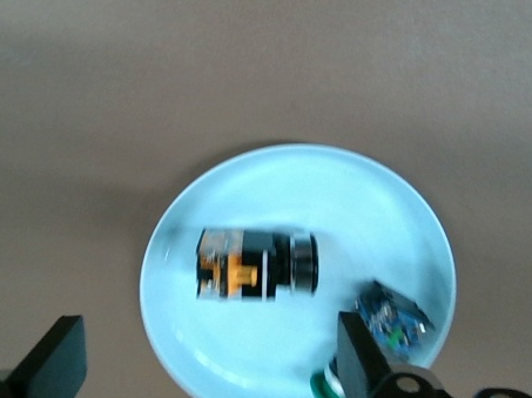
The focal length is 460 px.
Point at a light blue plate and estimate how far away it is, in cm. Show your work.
Position in the image: (244, 356)
Edge pixels: (162, 364), (425, 203)
Span in pixels = sqrt((425 - 162)^2 + (364 - 203)^2) = 308 px
Physical span ≈ 18.5 cm
Distance from the camera = focal length * physical span / span in pixels = 460 * 18.5 / 308 = 27.6 cm
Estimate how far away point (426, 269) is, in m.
0.273
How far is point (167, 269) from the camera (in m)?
0.276
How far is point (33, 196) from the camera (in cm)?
27.6
